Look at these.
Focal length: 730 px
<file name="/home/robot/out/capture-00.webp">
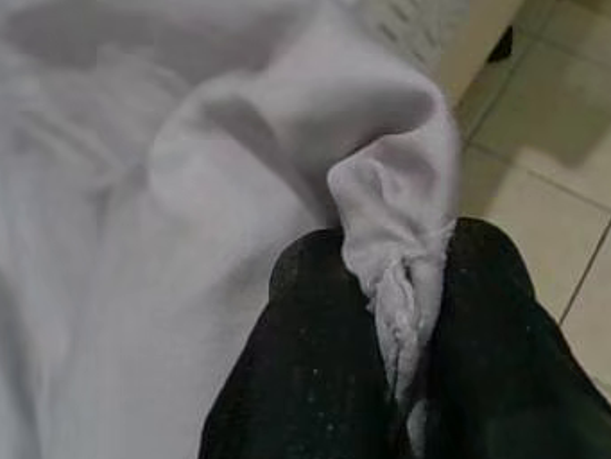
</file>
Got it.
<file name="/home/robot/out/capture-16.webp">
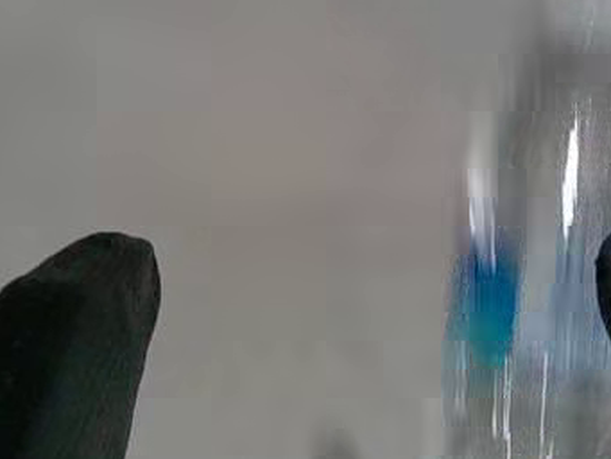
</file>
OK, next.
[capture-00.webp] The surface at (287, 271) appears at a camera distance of 76 mm.
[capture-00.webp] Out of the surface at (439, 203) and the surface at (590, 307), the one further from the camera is the surface at (590, 307).
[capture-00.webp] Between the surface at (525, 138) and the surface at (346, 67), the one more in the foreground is the surface at (346, 67).
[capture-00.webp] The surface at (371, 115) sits 90 mm from the camera.
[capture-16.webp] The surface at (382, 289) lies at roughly 224 mm from the camera.
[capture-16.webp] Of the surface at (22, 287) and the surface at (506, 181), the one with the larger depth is the surface at (506, 181).
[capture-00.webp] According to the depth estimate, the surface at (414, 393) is 67 mm from the camera.
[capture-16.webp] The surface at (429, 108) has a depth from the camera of 226 mm.
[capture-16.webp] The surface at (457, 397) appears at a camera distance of 206 mm.
